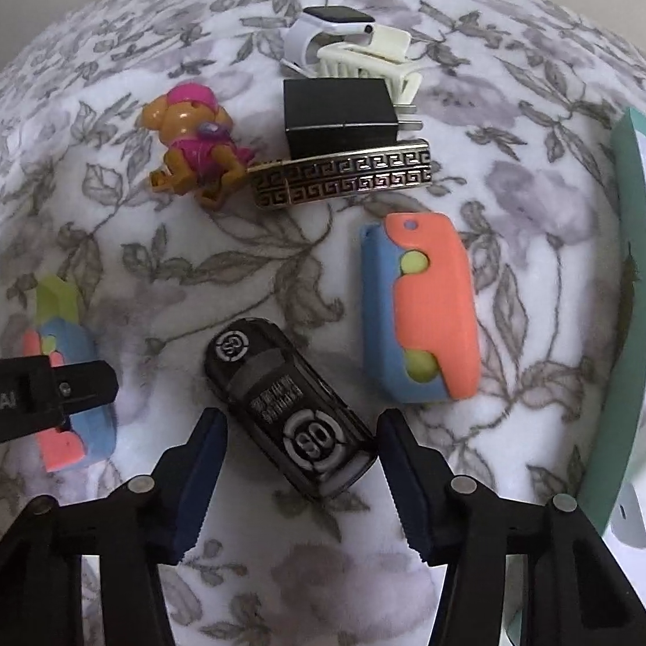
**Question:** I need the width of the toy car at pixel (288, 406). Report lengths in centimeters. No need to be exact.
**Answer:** roughly 3 cm

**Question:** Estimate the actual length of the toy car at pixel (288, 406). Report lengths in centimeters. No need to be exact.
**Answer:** roughly 7 cm

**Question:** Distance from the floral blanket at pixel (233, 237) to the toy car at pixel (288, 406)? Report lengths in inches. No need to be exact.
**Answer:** roughly 3 in

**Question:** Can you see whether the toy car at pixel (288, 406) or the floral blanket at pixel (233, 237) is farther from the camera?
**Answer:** the floral blanket

